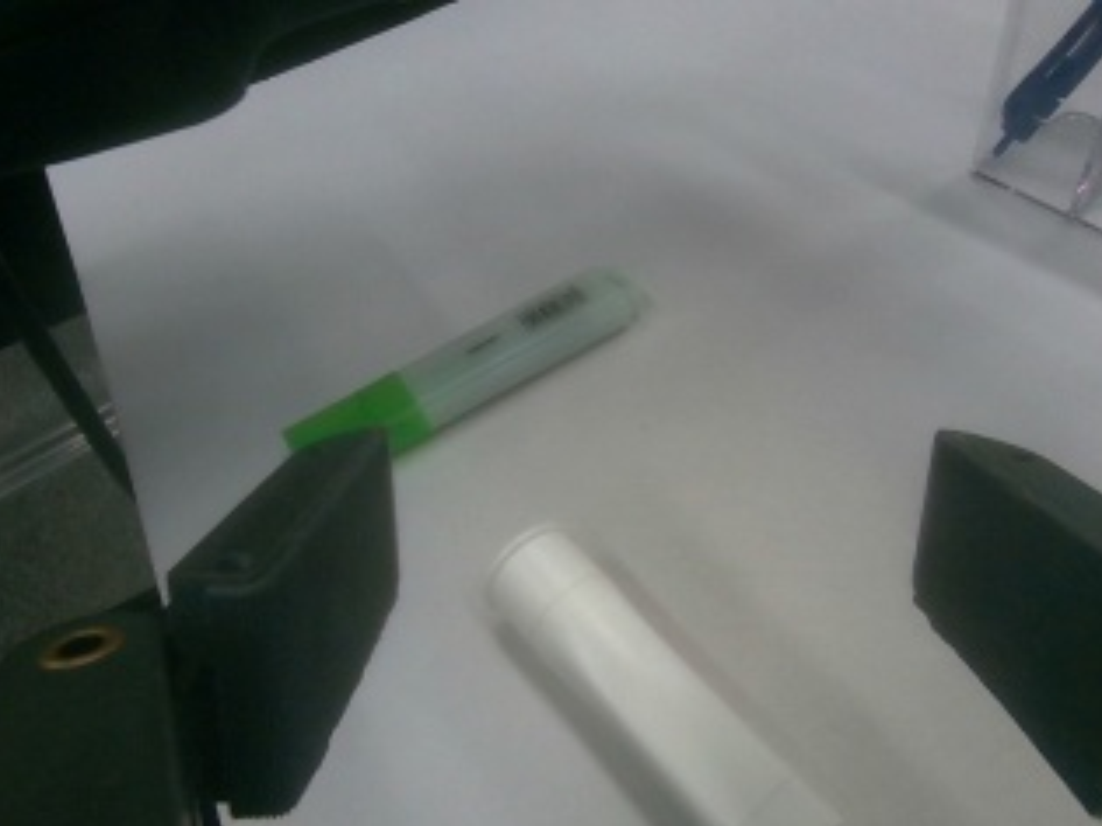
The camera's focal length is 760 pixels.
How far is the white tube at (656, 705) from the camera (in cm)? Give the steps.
True size ≈ 1.9 cm
Opposite edges: (624, 737), (692, 671)
Apparent size = sqrt((692 - 624)^2 + (737 - 671)^2) = 95 px
Depth = focal length * true size / apparent size = 760 * 1.9 / 95 = 15.2 cm
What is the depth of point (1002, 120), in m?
0.256
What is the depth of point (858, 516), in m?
0.197
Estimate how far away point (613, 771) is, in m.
0.166
